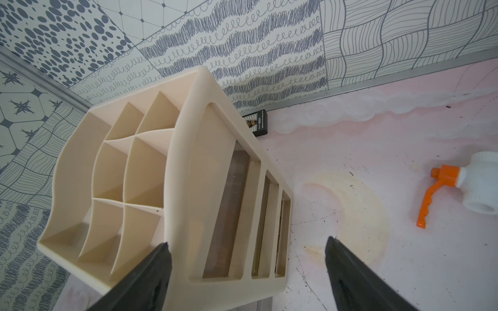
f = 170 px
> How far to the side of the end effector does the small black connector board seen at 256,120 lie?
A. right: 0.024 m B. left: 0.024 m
A.
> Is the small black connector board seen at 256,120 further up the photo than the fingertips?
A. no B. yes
B.
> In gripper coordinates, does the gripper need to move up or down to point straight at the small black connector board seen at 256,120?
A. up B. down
B.
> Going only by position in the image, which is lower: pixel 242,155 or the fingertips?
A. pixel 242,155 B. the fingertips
B.
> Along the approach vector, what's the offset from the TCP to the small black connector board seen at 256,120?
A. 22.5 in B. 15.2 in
B.
